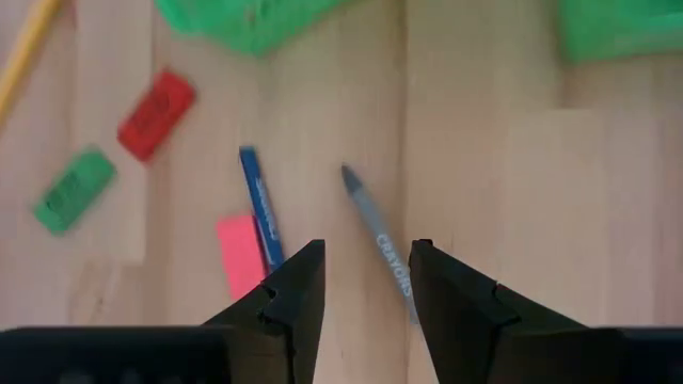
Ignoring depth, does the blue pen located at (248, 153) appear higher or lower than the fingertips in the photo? higher
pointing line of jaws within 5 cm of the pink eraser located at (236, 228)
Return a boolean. false
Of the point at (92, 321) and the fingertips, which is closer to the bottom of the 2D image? the point at (92, 321)
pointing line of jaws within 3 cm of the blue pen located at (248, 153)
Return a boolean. false
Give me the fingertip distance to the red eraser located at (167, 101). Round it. approx. 14 cm
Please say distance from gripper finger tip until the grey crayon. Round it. approx. 7 cm
